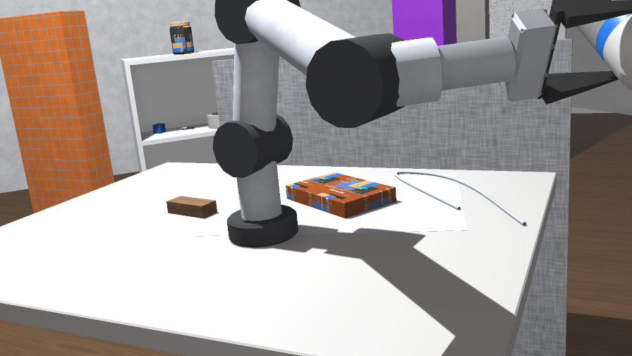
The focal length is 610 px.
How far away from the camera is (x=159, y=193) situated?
1.262m

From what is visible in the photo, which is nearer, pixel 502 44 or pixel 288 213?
pixel 502 44

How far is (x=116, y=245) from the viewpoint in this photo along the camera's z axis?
0.970 metres

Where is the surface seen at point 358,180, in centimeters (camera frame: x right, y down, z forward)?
(7.9, 0.5, 112.0)

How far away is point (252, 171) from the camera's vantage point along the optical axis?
34.48 inches

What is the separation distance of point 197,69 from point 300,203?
142.3 centimetres

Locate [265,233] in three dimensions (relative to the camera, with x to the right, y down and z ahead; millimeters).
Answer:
(-75, 82, 898)

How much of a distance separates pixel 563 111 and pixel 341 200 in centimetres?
66.5

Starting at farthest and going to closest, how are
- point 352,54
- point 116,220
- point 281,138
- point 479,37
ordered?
point 479,37, point 116,220, point 281,138, point 352,54

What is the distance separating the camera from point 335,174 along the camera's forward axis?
1180 mm

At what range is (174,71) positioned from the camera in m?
2.346

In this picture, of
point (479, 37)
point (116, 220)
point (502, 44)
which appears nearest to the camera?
point (502, 44)

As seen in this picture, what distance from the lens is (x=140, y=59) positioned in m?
2.094

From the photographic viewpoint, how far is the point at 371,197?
1026mm

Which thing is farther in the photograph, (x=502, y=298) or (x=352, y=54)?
(x=502, y=298)

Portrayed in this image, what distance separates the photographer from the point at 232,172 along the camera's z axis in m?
0.896

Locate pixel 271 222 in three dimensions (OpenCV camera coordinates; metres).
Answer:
(-0.067, 0.066, 0.905)

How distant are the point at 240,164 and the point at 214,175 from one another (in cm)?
50.3

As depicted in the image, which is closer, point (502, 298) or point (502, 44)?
point (502, 44)

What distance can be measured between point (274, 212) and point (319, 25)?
347 mm

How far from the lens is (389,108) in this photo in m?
0.592

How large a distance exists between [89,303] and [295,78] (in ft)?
3.275

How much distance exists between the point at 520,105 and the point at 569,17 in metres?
0.882
